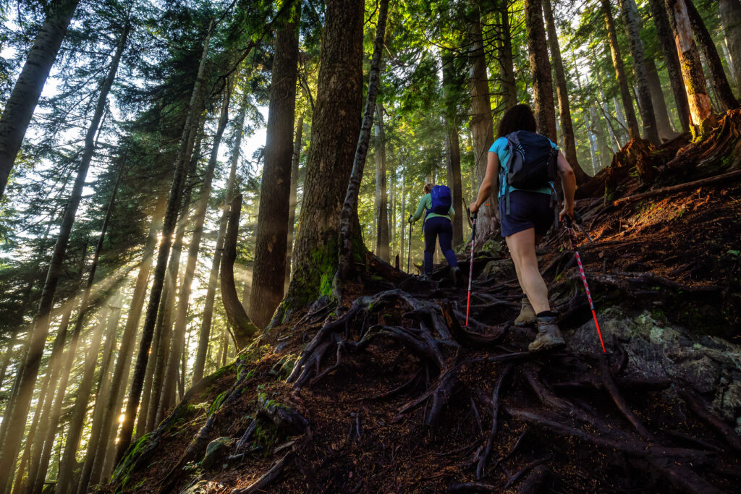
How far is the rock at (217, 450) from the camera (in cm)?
231.1
